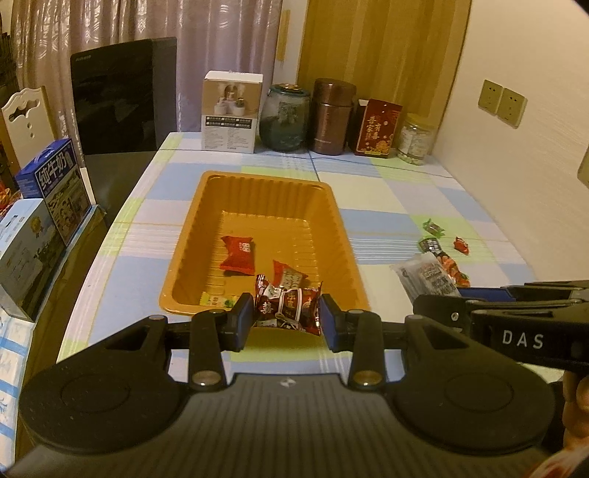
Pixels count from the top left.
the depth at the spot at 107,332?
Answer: Approximately 25.9 centimetres
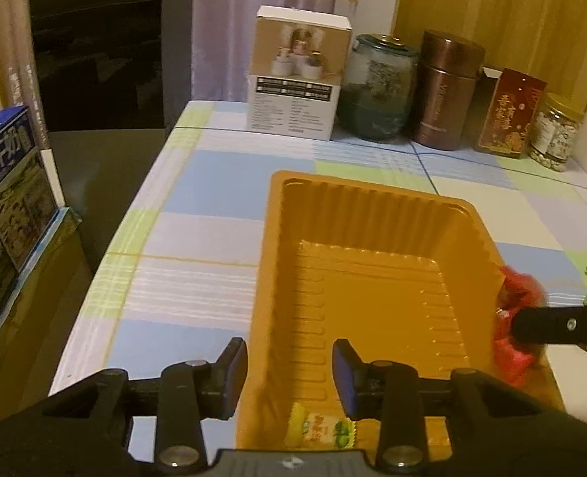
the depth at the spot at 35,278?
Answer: Approximately 67.9 centimetres
